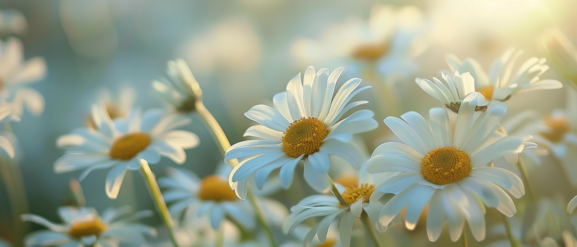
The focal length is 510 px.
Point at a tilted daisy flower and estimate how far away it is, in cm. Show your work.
Pixel: (447, 168)
Opposite edges: (377, 183), (522, 150)
Apparent size = √((522 − 377)² + (183 − 150)²) = 149 px
Actual size ≈ 4.5 cm
Depth = focal length × actual size ÷ apparent size = 510 × 4.5 ÷ 149 = 15.4 cm
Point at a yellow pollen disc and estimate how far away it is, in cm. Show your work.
Pixel: (445, 166)
Opposite edges: (420, 169), (470, 162)
Apparent size = √((470 − 420)² + (169 − 162)²) = 50 px
Actual size ≈ 1.5 cm
Depth = focal length × actual size ÷ apparent size = 510 × 1.5 ÷ 50 = 15.3 cm
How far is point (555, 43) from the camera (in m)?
0.177
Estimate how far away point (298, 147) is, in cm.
17.2
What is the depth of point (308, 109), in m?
0.184
